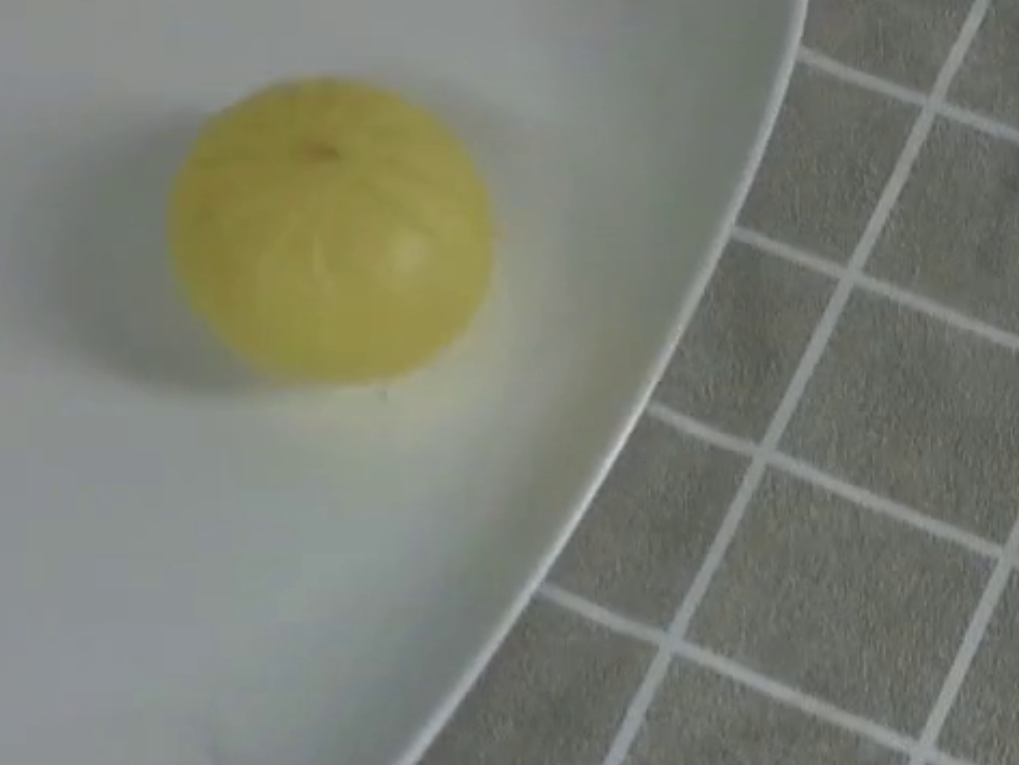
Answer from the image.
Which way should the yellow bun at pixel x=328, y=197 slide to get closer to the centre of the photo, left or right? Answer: right
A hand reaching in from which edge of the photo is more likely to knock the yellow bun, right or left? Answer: left
